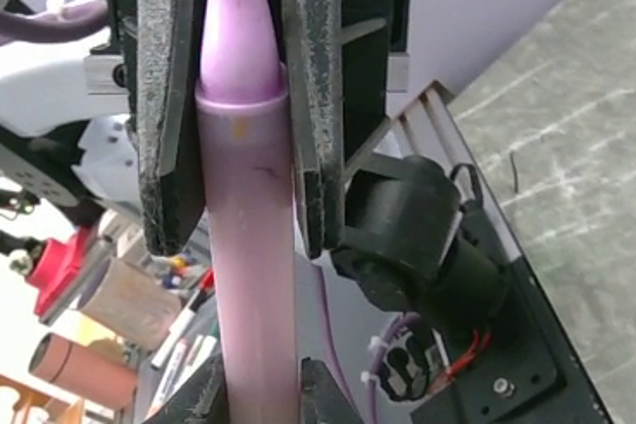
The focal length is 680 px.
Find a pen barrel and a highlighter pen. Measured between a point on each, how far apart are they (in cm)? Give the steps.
Pen barrel: pixel (243, 138), depth ≈ 9.5 cm
Highlighter pen: pixel (243, 87), depth ≈ 9.3 cm
Offset across the image ≈ 0.7 cm
Depth offset = 9.5 − 9.3 = 0.2 cm
Distance = √(offset across the image² + depth offset²) = √(0.7² + 0.2²) = 0.7 cm
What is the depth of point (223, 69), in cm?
9.3
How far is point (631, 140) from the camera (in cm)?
47.5
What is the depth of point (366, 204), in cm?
41.7
